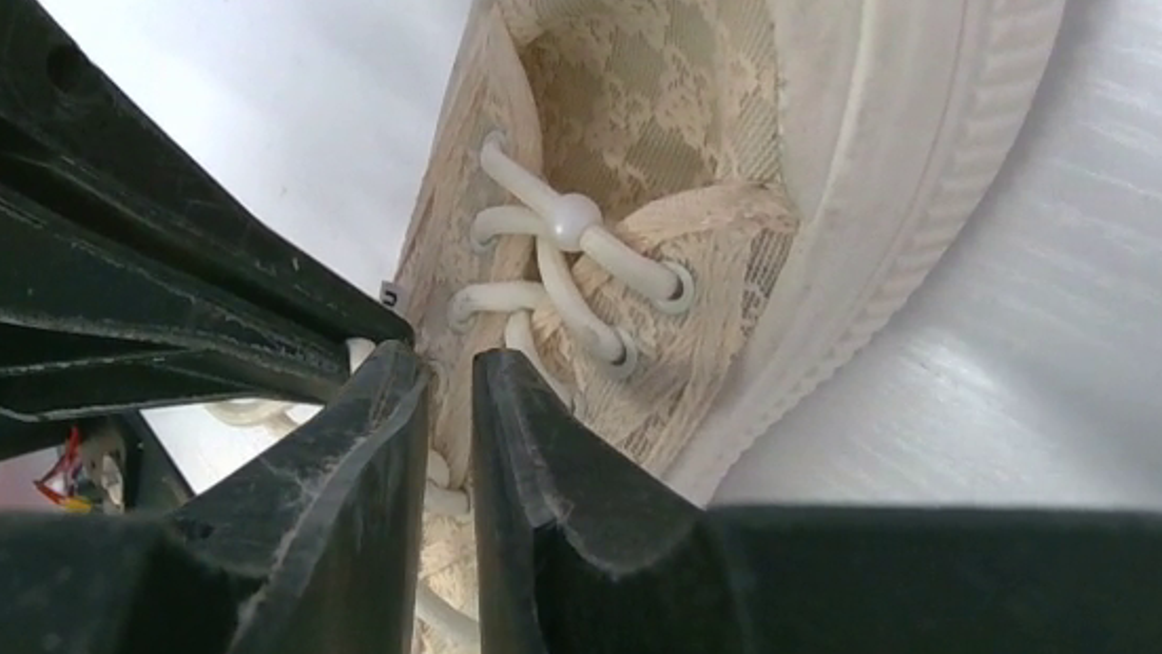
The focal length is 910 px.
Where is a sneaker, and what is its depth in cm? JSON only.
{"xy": [764, 20], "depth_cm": 12.5}
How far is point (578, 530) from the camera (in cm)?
7.3
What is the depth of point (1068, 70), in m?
0.141
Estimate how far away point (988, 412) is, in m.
0.159
